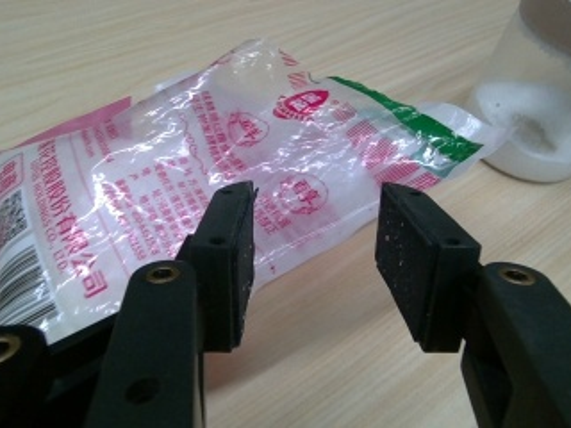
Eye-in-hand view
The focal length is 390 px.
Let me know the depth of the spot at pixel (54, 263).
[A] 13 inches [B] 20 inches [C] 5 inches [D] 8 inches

C

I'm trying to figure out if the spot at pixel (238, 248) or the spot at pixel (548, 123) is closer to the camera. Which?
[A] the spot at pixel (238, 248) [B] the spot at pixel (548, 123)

A

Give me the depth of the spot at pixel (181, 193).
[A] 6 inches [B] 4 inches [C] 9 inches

A

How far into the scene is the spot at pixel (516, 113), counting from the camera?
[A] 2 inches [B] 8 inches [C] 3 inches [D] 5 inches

B

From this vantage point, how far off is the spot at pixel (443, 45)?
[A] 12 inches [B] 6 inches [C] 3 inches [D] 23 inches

A

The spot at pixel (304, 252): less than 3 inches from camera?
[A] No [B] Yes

A

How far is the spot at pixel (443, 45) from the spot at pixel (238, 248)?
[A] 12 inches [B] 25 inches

A

